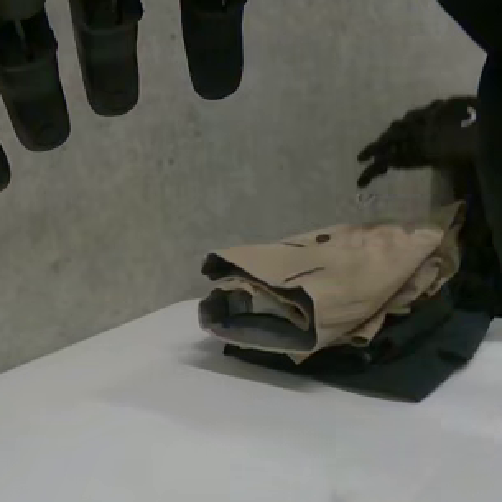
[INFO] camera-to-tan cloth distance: 23.9 inches
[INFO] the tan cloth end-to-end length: 10.7 inches
